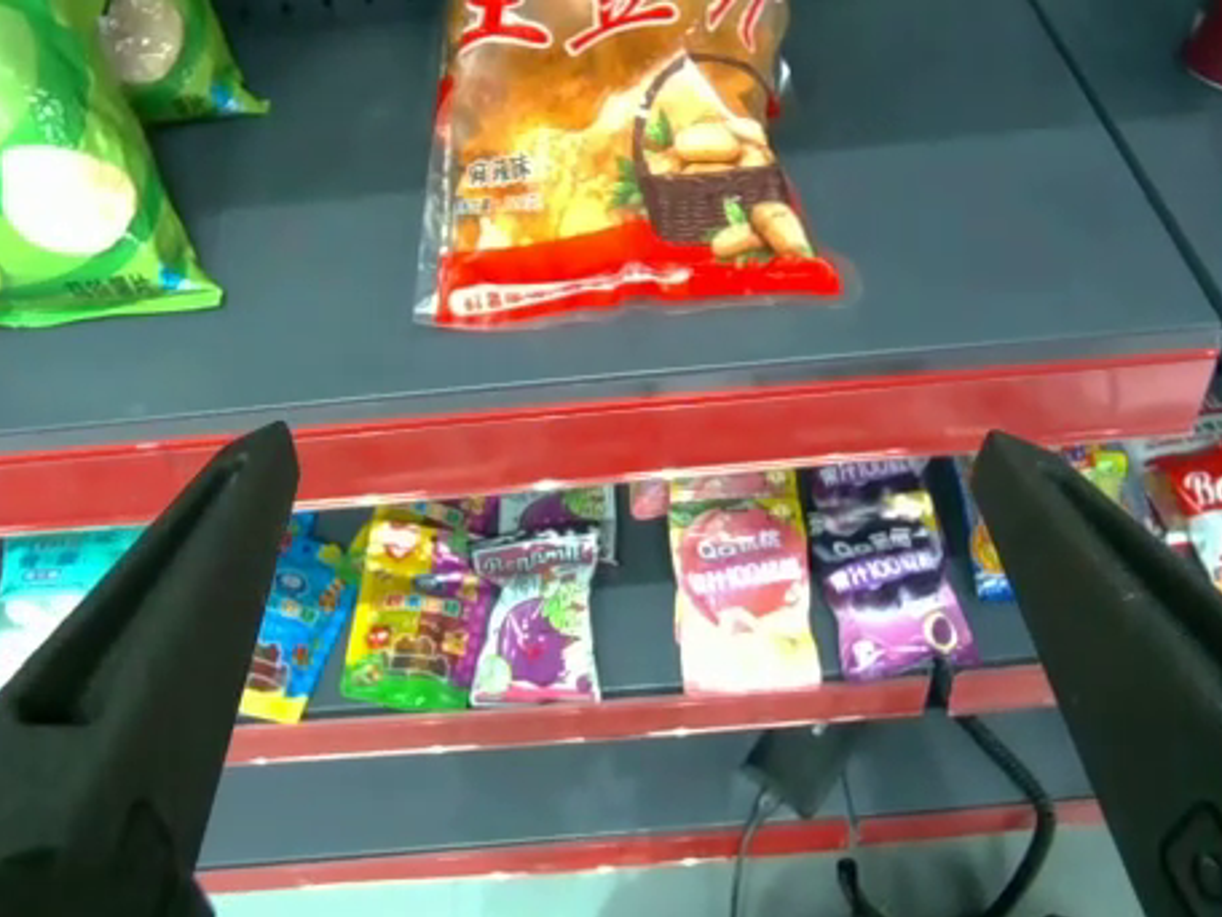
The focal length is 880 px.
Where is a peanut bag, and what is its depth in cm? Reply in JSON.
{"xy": [609, 199], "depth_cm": 36.1}
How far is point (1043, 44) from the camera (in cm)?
46.6
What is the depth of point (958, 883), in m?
1.05
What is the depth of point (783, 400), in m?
0.37
